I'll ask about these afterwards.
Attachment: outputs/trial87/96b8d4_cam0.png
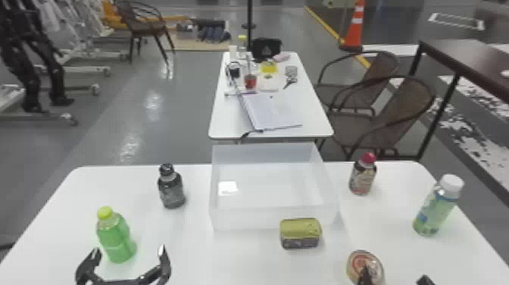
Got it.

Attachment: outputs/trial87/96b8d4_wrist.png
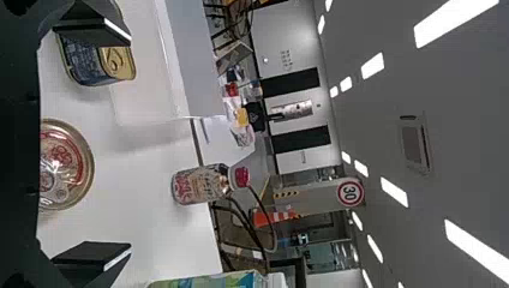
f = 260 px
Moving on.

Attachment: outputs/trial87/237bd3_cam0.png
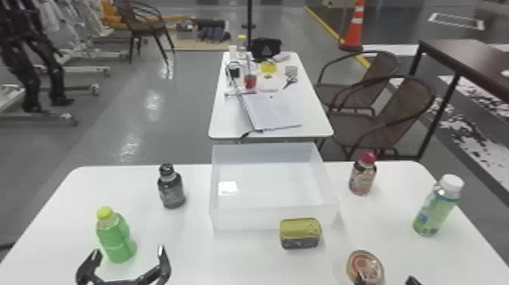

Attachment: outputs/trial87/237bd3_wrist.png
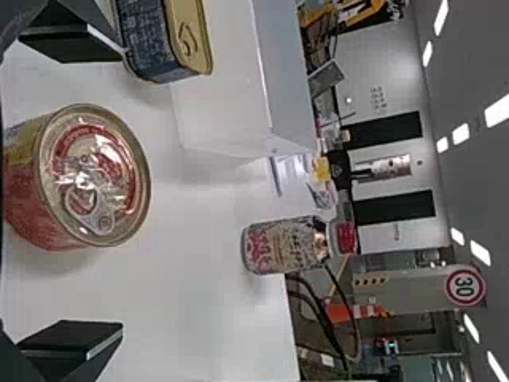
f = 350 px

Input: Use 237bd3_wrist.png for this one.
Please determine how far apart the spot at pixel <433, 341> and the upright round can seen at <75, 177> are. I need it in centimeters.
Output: 820
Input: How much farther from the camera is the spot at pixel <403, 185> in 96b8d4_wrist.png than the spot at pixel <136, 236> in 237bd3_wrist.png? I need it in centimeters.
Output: 383
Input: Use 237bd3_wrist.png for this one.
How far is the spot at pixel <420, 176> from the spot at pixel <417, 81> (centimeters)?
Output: 210
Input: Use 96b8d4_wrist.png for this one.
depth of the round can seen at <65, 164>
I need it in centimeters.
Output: 22
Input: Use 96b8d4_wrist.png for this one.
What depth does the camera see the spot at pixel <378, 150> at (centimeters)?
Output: 489
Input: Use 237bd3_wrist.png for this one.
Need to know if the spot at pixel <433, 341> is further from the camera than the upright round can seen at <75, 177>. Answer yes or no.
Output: yes
